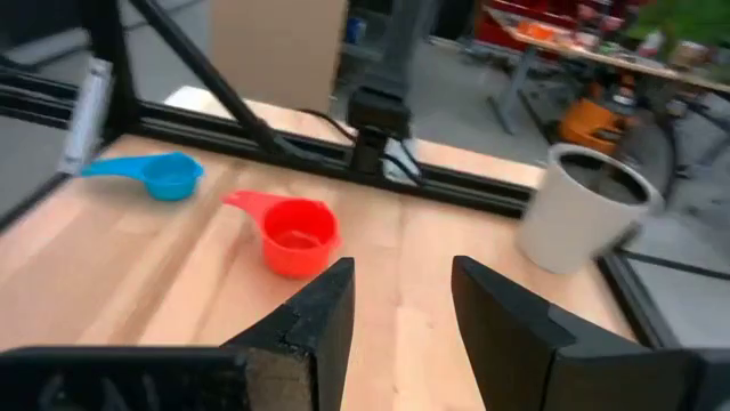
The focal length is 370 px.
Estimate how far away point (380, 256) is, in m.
0.463
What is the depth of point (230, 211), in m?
0.460
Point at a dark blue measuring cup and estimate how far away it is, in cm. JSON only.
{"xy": [168, 172], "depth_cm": 47.0}
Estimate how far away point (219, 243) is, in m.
0.420
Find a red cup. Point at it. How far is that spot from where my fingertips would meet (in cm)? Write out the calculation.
Where the fingertips would meet: at (401, 270), depth ≈ 10.9 cm
Red cup: at (294, 220), depth ≈ 44.3 cm
Forward = object depth - fingertip depth = 44.3 - 10.9 = 33.4 cm
Right of the fingertips ≈ -9.6 cm
Down from the fingertips ≈ -0.3 cm
Distance = √(forward² + right² + down²) = √(33.4² + (-9.6)² + (-0.3)²) = 34.8 cm
